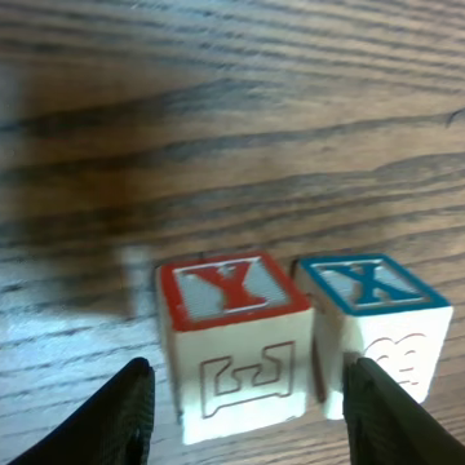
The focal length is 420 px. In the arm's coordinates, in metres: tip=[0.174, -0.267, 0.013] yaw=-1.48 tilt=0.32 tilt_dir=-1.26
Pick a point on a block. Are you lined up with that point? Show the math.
Block: at (234, 308)
Spot straight below the gripper: (241, 382)
Offset right in the image ≈ -0.001 m
Offset up in the image ≈ 0.019 m
Image right, in the arm's axes = (cos(yaw), sin(yaw)) = (cos(-1.48), sin(-1.48)) = (0.091, -0.996)
Image up, in the arm's axes = (-sin(yaw), cos(yaw)) = (0.996, 0.091)
Move = offset right · image right + offset up · image up = -0.001 · (0.091, -0.996) + 0.019 · (0.996, 0.091) = (0.019, 0.003) m
New position = tip + move = (0.174, -0.267) + (0.019, 0.003) = (0.193, -0.264) m
Distance to move = √(0.019² + 0.003²) = 0.019 m
Lined up (within 0.02 m)? 0.019 < 0.02, so yes
